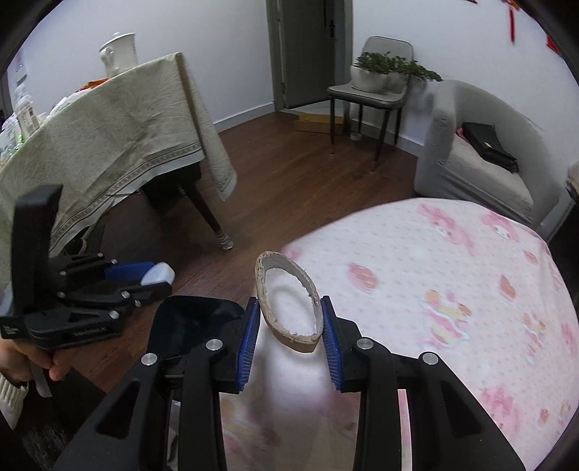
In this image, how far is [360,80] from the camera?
95.8cm

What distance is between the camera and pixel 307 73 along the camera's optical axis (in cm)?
189.6

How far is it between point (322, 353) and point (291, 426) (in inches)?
2.20

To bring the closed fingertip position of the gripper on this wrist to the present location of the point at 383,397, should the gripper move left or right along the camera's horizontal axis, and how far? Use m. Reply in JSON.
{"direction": "right", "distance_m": 0.025}

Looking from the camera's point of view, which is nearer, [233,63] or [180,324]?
[180,324]

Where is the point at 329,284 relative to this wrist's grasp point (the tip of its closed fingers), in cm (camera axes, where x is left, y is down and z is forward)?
(-3.0, -0.5, 4.1)

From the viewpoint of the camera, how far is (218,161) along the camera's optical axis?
52.5 centimetres

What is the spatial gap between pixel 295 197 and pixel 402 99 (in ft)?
2.880

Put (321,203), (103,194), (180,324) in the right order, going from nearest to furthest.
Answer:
1. (103,194)
2. (180,324)
3. (321,203)

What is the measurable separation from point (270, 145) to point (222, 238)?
36.47 inches

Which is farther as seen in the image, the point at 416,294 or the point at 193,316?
the point at 193,316

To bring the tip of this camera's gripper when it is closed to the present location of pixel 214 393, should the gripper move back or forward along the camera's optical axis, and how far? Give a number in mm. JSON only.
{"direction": "back", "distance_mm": 76}

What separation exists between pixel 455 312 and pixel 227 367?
0.585 feet

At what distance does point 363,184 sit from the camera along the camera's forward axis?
43.54 inches

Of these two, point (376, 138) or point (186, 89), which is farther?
point (376, 138)

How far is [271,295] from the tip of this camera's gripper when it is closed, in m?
0.027

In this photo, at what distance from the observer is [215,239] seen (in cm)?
91.4

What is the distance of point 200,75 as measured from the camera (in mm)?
1274

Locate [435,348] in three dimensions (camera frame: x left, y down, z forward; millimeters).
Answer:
(-110, 78, 127)

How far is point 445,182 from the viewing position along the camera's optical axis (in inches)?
29.20

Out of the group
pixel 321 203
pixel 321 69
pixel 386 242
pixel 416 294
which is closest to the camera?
pixel 416 294

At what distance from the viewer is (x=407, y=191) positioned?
3.480 feet

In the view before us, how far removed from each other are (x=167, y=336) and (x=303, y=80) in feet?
8.290

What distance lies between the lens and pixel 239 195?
109.1 centimetres

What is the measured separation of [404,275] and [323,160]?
1.233 m

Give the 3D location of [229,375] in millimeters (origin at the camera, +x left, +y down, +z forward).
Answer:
(20, 43, 63)

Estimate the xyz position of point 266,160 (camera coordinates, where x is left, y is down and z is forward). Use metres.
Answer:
(0.145, -0.522, 1.312)
